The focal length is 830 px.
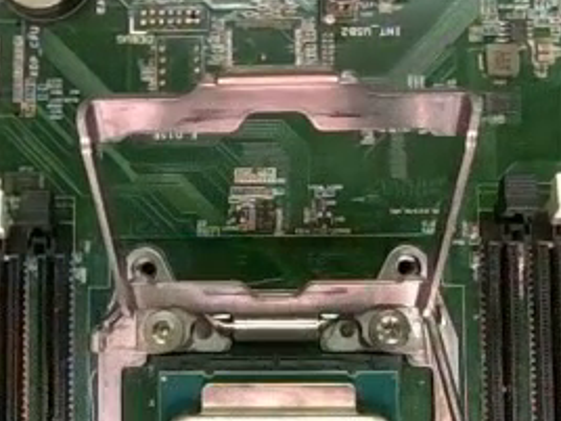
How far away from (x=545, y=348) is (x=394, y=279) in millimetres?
34

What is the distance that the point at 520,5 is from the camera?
0.181 m

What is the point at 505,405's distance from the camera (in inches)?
6.95

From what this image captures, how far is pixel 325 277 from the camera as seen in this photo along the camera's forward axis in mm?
179

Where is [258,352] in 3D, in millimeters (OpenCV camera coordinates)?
(-5, 28, 164)

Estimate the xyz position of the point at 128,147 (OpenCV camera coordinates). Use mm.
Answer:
(-33, -14, 177)

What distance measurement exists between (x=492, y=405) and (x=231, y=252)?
0.063m

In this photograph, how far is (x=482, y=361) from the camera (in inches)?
6.96

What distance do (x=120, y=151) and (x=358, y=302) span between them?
0.060 m

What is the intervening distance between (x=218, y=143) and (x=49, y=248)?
42 millimetres

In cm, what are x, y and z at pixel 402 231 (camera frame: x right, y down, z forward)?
(2.6, 0.4, 17.9)

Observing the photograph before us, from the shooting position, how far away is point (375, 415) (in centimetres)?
15.7

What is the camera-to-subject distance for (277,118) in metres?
0.180

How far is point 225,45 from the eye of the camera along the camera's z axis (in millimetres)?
180

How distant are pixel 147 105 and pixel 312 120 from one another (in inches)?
1.42

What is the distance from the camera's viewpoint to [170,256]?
17.8 centimetres

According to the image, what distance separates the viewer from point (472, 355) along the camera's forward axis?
177 mm
